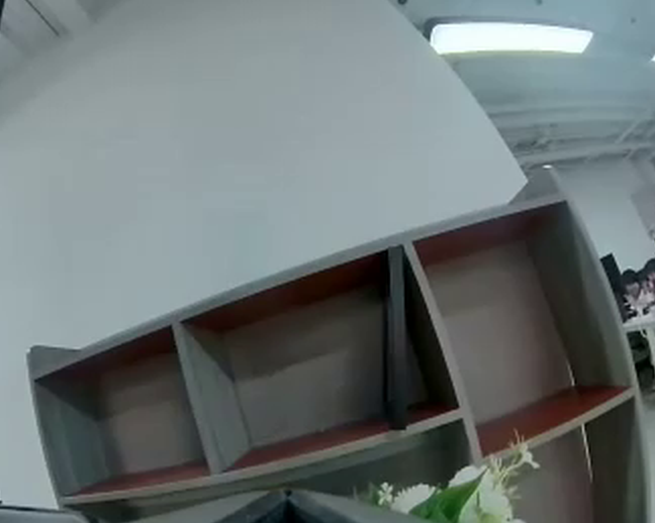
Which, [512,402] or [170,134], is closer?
[512,402]

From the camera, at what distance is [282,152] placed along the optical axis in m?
0.618

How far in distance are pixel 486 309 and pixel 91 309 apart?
76.0 centimetres

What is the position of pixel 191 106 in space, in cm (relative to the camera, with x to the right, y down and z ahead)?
(-31.4, -39.1, 69.8)

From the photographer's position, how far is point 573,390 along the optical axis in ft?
1.281

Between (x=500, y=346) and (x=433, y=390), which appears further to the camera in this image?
(x=500, y=346)

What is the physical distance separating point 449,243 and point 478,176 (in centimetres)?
22.7

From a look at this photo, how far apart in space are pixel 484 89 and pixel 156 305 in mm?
2967

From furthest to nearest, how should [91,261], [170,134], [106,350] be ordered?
1. [170,134]
2. [91,261]
3. [106,350]

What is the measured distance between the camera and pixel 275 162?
0.610m

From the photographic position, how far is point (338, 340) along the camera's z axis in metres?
0.474

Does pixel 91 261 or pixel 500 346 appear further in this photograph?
pixel 91 261

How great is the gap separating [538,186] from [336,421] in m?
0.480

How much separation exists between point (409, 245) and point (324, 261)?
10.4cm

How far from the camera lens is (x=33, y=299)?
564mm

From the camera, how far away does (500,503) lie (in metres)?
0.168

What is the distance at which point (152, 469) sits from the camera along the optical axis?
15.84 inches

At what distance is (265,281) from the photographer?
37.6 centimetres

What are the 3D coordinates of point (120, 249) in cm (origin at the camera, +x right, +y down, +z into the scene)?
(-43.5, -4.6, 58.0)

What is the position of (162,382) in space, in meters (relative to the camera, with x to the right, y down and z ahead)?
(-0.291, 0.202, 0.461)

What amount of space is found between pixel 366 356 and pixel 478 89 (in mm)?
2802

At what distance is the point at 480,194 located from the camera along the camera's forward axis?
1.834 ft

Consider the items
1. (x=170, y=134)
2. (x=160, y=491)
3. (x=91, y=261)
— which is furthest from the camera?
(x=170, y=134)
